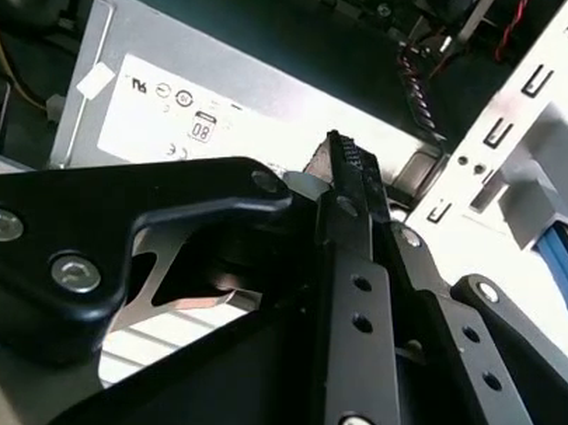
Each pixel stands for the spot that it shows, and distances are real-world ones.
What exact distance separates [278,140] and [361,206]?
96 millimetres

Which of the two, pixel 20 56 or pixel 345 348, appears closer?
pixel 345 348

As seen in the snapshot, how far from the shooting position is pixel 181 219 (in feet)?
0.311

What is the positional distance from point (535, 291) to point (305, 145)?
0.316 m

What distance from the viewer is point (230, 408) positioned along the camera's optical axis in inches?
2.73

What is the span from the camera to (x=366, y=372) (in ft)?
0.239

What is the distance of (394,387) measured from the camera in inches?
2.84

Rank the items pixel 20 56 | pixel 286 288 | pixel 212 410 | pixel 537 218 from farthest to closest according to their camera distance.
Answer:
pixel 537 218 > pixel 20 56 > pixel 286 288 > pixel 212 410

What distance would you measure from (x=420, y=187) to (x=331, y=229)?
117mm

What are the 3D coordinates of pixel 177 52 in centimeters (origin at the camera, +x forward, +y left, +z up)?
(20.0, 3.8, 5.7)

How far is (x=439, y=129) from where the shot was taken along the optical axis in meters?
0.228

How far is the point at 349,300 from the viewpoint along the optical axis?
0.086 m

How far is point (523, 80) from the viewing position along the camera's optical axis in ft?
0.598

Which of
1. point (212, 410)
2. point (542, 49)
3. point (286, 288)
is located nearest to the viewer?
point (212, 410)

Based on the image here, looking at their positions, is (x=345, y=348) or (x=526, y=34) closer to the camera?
(x=345, y=348)

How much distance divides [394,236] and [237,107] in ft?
0.353

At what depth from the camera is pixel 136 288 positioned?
0.311ft

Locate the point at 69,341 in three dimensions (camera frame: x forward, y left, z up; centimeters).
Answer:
(7.1, 2.7, -1.6)

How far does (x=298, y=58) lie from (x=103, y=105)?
78 mm

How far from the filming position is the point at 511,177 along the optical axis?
38.6 centimetres

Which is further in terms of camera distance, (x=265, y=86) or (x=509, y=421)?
(x=265, y=86)

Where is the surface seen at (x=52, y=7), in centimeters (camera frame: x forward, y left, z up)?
(34.0, 14.1, 12.5)
